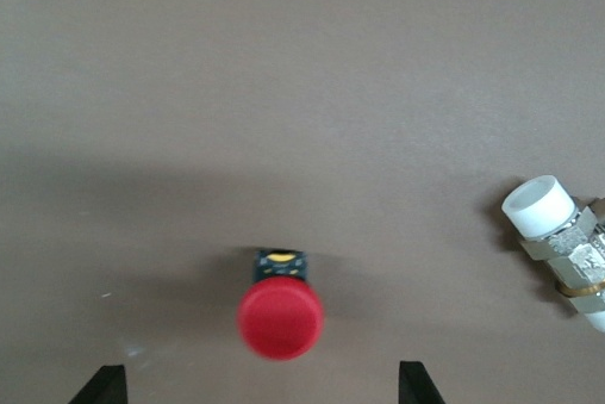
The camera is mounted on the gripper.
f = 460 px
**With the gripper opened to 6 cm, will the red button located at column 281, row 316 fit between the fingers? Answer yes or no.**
yes

